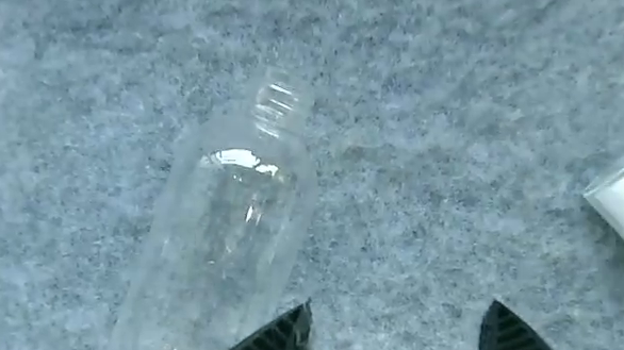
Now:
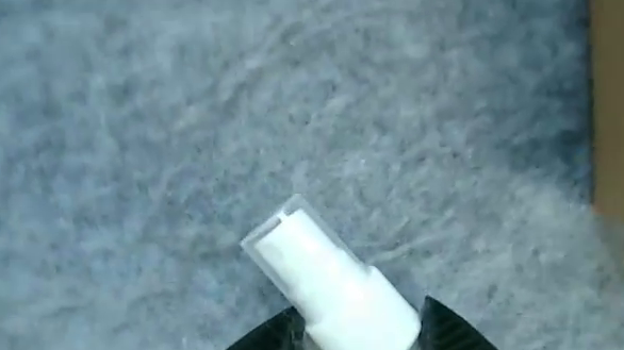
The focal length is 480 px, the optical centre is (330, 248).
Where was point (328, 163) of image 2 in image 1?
[609, 70]
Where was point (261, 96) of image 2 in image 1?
[567, 10]
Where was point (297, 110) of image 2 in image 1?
[593, 25]
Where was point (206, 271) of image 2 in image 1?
[480, 144]
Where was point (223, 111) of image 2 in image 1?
[533, 16]
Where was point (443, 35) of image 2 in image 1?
out of view
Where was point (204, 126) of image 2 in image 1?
[515, 25]
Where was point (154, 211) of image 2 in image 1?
[453, 86]
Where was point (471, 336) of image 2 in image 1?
on the gripper
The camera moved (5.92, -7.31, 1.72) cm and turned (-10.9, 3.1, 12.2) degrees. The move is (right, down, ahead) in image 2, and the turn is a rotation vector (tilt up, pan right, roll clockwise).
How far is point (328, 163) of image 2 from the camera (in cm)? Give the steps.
Match in image 1: (609, 70)
Lens distortion: small
Without the rotation = (609, 70) rotated by (10.9, -3.1, -12.2) degrees = (546, -95)
Shift in y = -95 - 163 = -258 px
Pixels from centre = -95 - 248 = -343 px
Depth = (focal length * move down - pixels from centre * move ahead) / shift = (480 * (-7.31) - (-343) * 1.72) / (-258) = (-3508.8 - (-589.96)) / (-258) = -2918.84 / (-258) = 11.3 cm
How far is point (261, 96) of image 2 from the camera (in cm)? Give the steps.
Match in image 1: (567, 10)
Lens distortion: small
Without the rotation = (567, 10) rotated by (10.9, -3.1, -12.2) degrees = (493, -159)
Shift in y = -159 - 96 = -255 px
Pixels from centre = -159 - 248 = -407 px
Depth = (focal length * move down - pixels from centre * move ahead) / shift = (480 * (-7.31) - (-407) * 1.72) / (-255) = (-3508.8 - (-700.04)) / (-255) = -2808.76 / (-255) = 11.0 cm
